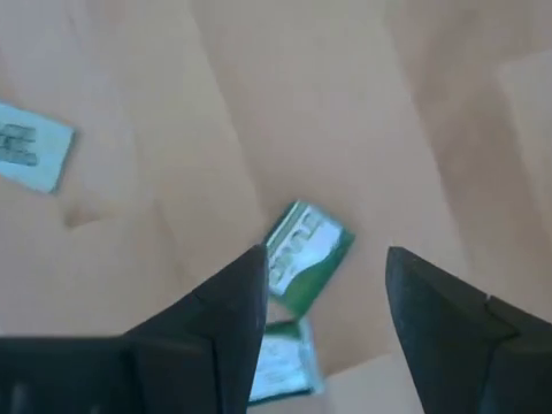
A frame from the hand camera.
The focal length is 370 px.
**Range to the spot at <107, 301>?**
18.9 cm

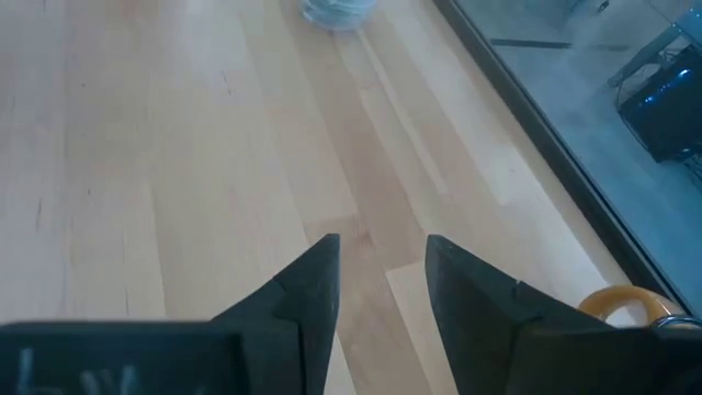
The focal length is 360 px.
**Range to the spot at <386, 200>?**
29.1 cm

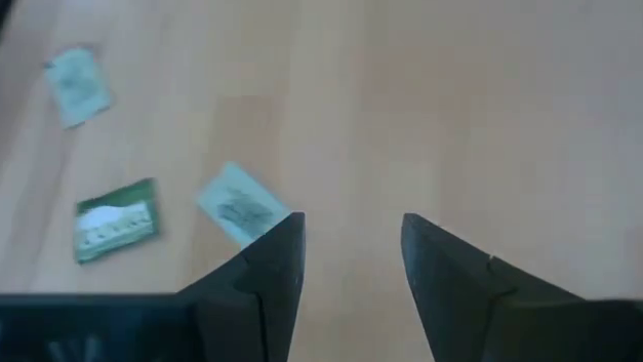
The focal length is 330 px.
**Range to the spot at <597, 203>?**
17.5 cm

